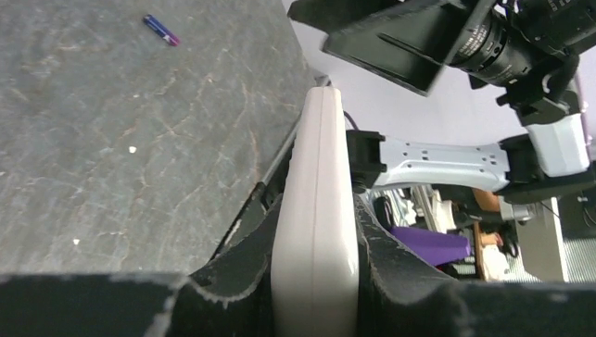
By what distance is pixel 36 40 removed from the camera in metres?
0.323

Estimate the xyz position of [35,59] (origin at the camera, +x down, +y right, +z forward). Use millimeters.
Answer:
(-86, -205, 320)

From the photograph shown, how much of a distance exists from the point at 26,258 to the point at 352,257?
11.67 inches

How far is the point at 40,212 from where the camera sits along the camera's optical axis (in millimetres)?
308

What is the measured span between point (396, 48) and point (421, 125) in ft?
2.094

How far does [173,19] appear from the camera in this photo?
1.526 ft

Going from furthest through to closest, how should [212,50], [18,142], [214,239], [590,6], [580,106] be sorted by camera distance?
1. [212,50]
2. [214,239]
3. [580,106]
4. [18,142]
5. [590,6]

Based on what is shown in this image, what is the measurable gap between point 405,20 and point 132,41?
28.3 cm

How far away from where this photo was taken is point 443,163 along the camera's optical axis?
1.816 feet

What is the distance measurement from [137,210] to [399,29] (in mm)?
283

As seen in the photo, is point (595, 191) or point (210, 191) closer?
point (210, 191)

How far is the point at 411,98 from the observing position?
837 mm

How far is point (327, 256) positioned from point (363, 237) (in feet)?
0.064

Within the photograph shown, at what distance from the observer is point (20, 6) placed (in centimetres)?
31.5

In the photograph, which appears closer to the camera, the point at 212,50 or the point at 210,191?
the point at 210,191

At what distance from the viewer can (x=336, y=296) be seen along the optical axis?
7.9 centimetres

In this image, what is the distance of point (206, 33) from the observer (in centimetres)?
51.5

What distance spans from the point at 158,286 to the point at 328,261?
0.049 meters

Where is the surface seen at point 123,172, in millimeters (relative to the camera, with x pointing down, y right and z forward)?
(3, -159, 376)

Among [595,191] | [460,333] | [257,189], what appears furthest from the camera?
[595,191]

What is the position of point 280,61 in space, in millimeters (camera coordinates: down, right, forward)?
(-184, -29, 681)

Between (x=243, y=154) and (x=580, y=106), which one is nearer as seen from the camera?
(x=580, y=106)

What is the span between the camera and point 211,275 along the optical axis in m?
0.078
